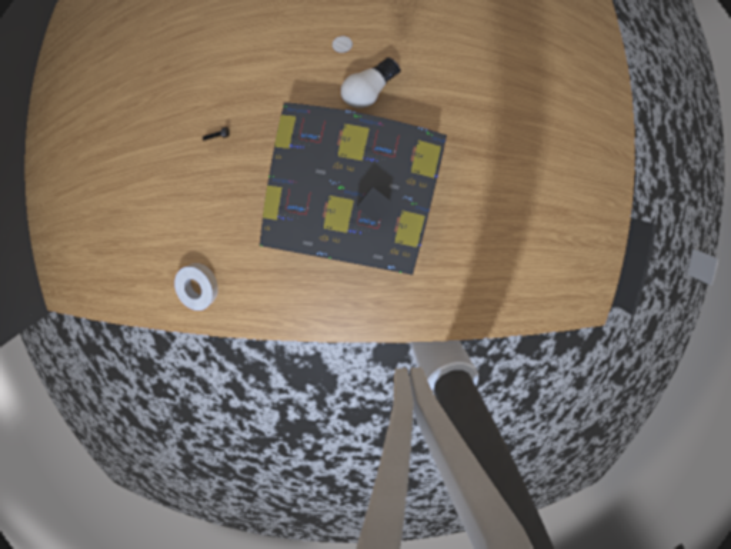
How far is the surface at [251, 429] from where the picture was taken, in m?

1.706 metres

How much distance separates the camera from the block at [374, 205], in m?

0.265 metres

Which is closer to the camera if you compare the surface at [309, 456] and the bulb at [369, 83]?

the bulb at [369, 83]

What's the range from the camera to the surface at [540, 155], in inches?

12.2 inches

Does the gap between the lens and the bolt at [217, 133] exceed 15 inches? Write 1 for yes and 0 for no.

0

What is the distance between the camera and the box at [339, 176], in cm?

27.9 centimetres

